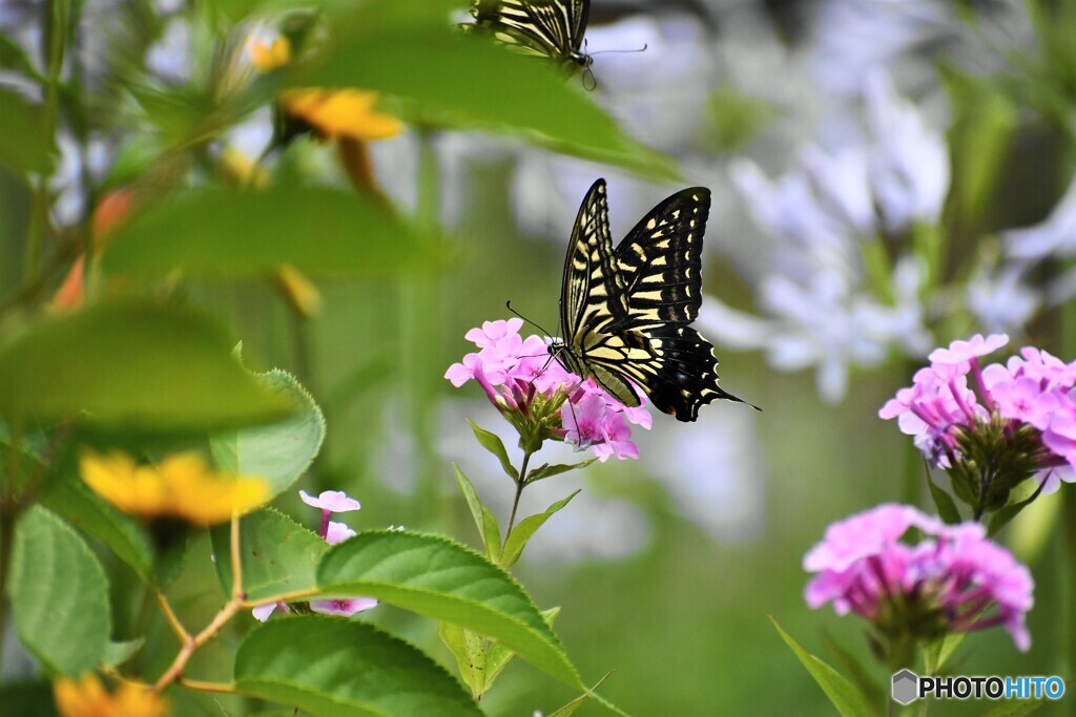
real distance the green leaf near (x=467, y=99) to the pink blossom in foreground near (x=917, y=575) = 0.145 m
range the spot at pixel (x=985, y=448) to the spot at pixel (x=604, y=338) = 0.135 m
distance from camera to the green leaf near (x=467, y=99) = 0.241 m
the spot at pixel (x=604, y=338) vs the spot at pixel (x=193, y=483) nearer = The spot at pixel (x=193, y=483)
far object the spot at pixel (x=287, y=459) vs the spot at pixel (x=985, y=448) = The spot at pixel (x=985, y=448)
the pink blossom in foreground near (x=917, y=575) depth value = 0.318 m
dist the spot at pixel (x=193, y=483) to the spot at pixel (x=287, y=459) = 0.034 m
